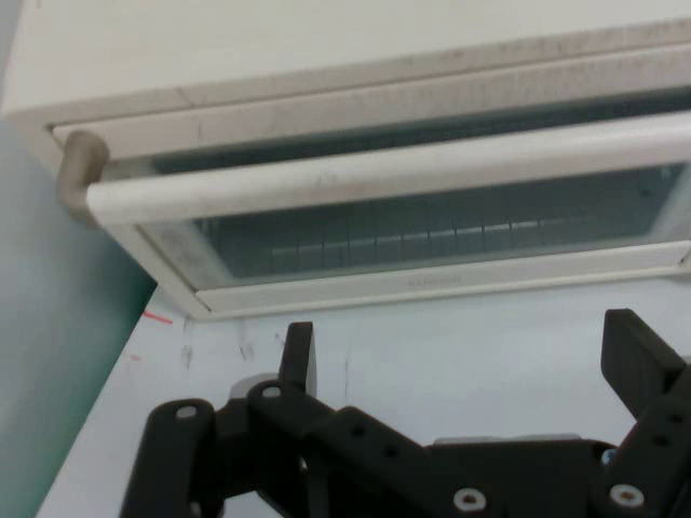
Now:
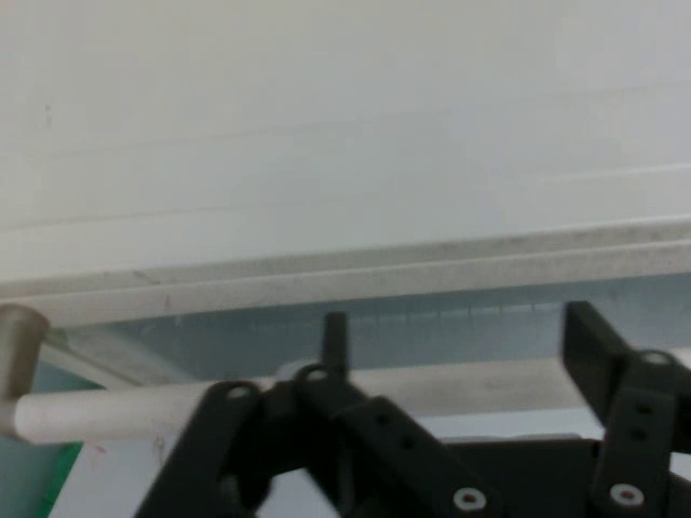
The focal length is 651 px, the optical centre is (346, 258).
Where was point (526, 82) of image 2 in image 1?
out of view
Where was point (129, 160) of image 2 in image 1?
[172, 19]
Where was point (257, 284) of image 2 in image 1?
[268, 109]
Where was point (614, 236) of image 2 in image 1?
[532, 54]
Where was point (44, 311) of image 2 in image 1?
[106, 138]
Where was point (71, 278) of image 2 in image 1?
[130, 98]
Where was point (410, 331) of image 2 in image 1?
[403, 249]
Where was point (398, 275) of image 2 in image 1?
[375, 100]
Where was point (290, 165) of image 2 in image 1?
[293, 17]
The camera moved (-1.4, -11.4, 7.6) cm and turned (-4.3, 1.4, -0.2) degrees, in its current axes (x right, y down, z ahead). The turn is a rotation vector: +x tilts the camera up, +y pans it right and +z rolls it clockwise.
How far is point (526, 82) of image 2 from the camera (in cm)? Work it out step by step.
Same point in image 1: out of view, so can't triangulate
Depth ≈ 25.5 cm
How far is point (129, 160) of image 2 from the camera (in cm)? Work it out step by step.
Same point in image 1: (172, 19)
Lens distortion: small
With the camera's turn undone = (172, 19) rotated by (4.3, -1.4, 0.2) degrees = (150, -41)
Parallax in y = -41 − 160 = -201 px
Pixels from centre = -41 − 258 = -299 px
Depth = (focal length × move down − pixels from centre × move ahead) / parallax = (651 × (-11.4) − (-299) × 7.6) / (-201) = (-7421.4 − (-2272.4)) / (-201) = -5149 / (-201) = 25.6 cm
